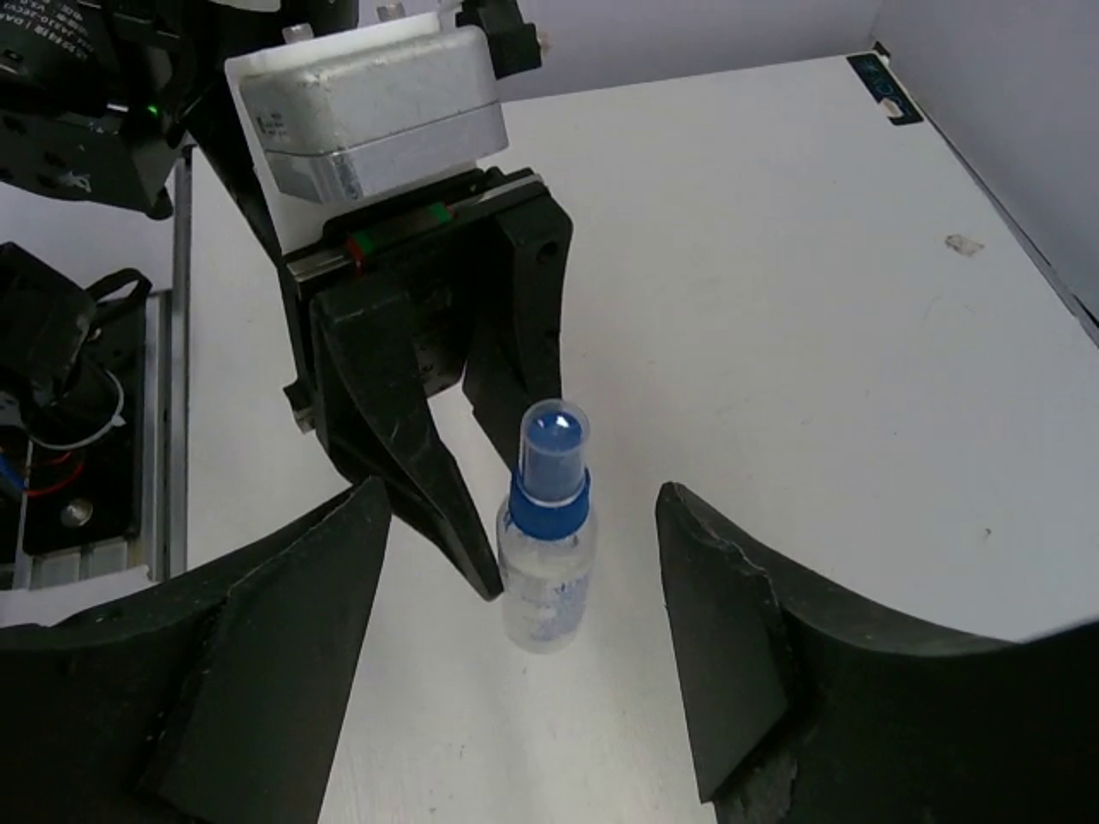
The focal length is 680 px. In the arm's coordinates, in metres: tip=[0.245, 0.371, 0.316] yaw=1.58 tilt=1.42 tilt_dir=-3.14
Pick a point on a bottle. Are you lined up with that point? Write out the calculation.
Bottle: pixel (546, 515)
Where the gripper would land if lowered vertically: (522, 583)
Offset right in the picture ~ 0.006 m
Offset up in the picture ~ 0.008 m
Picture right, in the arm's axes = (cos(yaw), sin(yaw)) = (cos(1.58), sin(1.58)) = (-0.009, 1.000)
Picture up, in the arm's axes = (-sin(yaw), cos(yaw)) = (-1.000, -0.009)
Move = offset right * picture right + offset up * picture up = 0.006 * (-0.009, 1.000) + 0.008 * (-1.000, -0.009) = (-0.008, 0.006) m
New position = tip + move = (0.245, 0.371) + (-0.008, 0.006) = (0.237, 0.377) m
Length of the move = sqrt((-0.008)**2 + 0.006**2) = 0.010 m
Lined up (within 0.02 m)? 0.010 < 0.02, so yes
